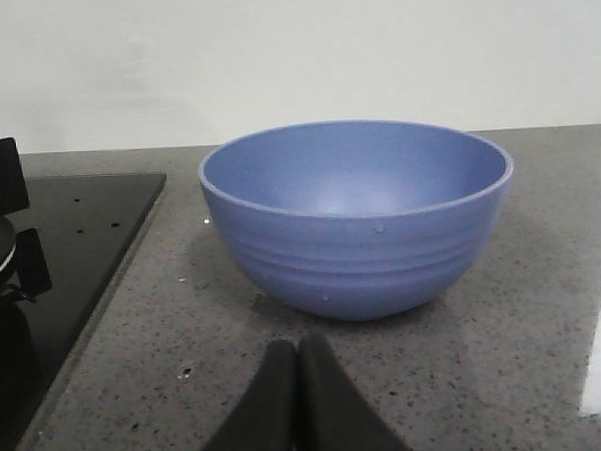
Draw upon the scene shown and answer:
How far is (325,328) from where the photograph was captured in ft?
0.885

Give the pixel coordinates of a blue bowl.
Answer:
(356, 216)

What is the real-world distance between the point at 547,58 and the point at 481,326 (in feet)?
1.372

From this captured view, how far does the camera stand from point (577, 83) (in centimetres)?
59.1

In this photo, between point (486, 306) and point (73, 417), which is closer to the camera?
point (73, 417)

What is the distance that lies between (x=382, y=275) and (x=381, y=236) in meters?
0.020

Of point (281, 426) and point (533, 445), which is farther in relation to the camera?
point (533, 445)

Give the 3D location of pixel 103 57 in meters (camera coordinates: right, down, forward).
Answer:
(-0.190, -0.163, 0.543)

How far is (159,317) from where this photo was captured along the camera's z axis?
0.285m

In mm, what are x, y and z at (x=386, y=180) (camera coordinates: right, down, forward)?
(52, -28, 337)

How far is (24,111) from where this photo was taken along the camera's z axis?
1.841 feet

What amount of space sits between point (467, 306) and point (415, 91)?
35.2 centimetres

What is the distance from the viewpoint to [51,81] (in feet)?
1.804

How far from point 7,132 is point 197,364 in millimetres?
437

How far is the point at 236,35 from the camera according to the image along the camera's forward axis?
1.788ft

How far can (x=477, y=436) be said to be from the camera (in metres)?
0.204

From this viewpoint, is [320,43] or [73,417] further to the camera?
[320,43]

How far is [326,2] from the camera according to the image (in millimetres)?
543
